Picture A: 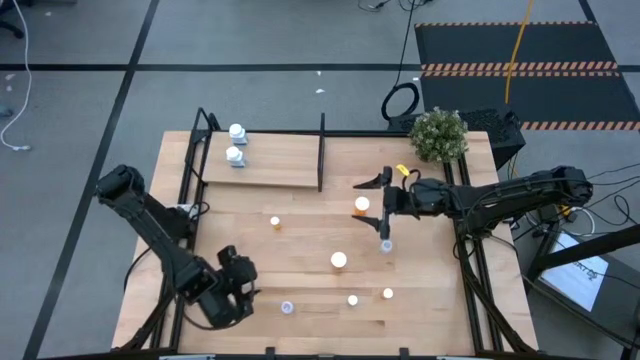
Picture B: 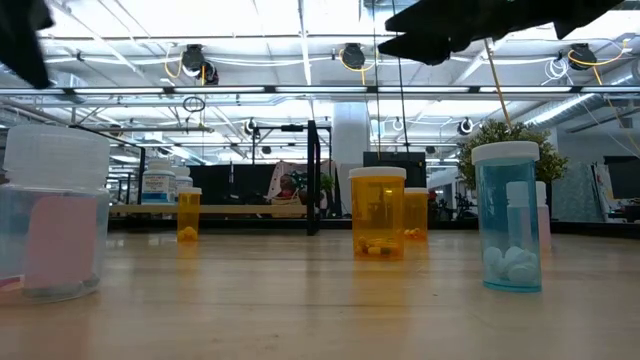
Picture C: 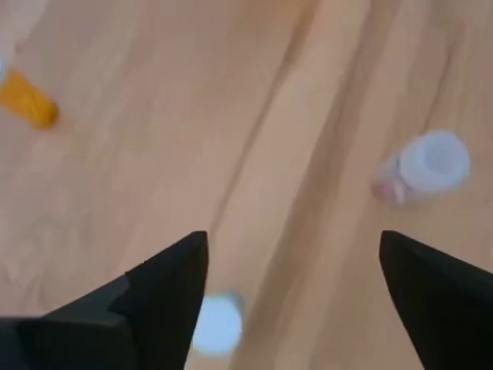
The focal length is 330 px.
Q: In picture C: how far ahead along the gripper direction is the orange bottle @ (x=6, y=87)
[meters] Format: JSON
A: {"result_m": 0.102}
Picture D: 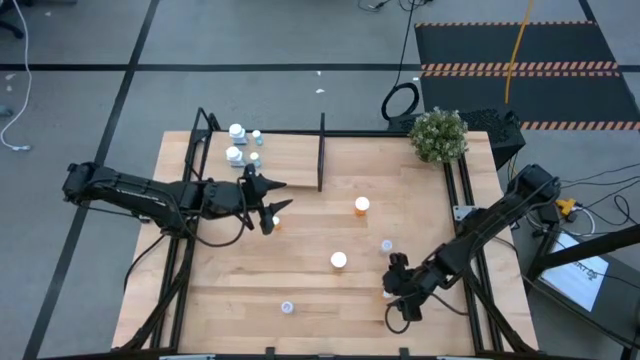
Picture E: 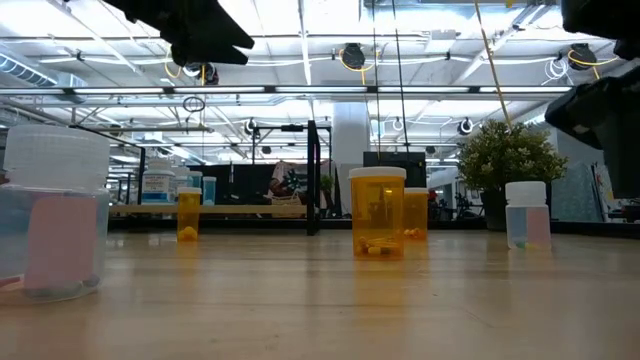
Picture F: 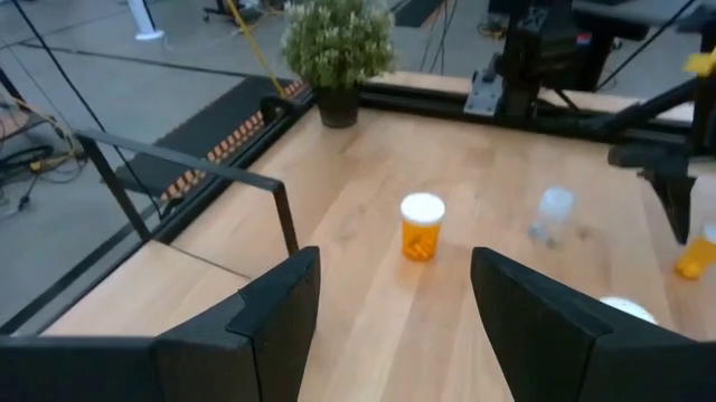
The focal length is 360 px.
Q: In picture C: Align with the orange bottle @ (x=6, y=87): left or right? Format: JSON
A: {"result": "left"}
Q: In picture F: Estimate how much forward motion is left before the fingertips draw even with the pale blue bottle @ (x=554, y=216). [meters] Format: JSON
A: {"result_m": 0.265}
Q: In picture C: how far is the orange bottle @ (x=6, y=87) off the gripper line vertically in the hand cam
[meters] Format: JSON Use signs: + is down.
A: {"down_m": -0.045}
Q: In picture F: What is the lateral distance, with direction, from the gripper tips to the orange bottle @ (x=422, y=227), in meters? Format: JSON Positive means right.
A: {"right_m": 0.051}
